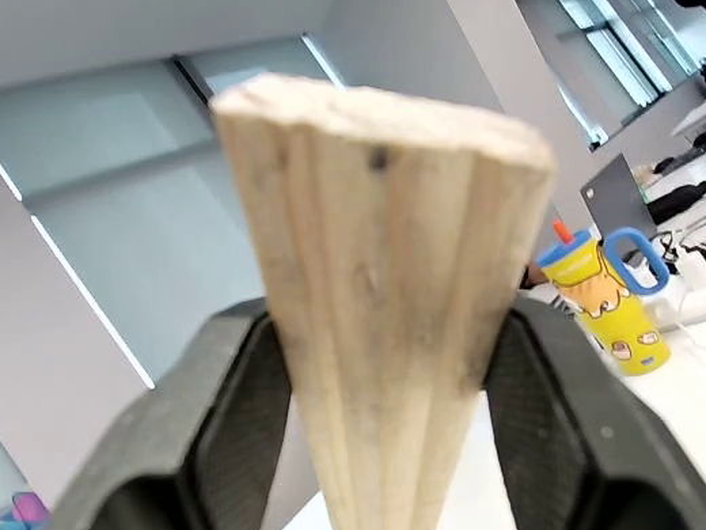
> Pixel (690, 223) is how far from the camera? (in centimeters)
approx. 92.9 cm
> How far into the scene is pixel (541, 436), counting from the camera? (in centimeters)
approx. 5.9 cm
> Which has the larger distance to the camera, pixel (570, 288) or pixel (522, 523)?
pixel (570, 288)
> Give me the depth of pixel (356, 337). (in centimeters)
approx. 7.5 cm
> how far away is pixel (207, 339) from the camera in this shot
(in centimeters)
approx. 6.9 cm
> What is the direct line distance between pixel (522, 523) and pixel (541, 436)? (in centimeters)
approx. 2.0 cm
